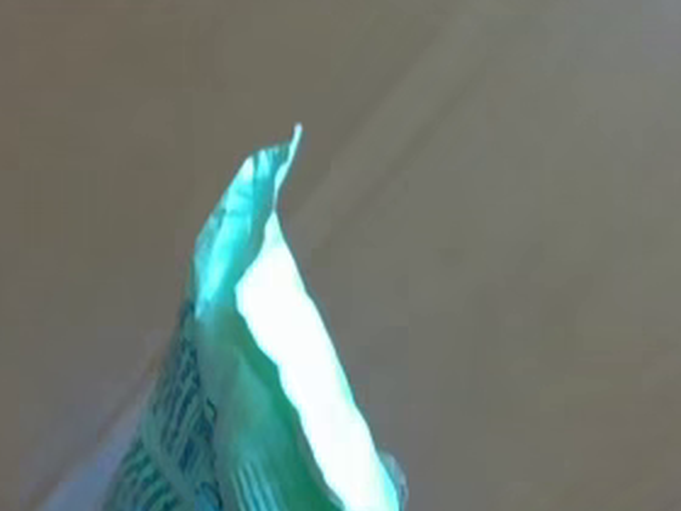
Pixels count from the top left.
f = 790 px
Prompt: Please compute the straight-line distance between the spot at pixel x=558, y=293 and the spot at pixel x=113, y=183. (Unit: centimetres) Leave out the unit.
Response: 13.8

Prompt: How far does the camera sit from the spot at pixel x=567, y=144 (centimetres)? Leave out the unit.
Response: 21.6

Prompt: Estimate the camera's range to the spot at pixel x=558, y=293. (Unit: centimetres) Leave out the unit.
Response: 22.2

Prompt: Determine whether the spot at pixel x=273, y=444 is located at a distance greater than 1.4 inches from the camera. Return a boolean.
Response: true

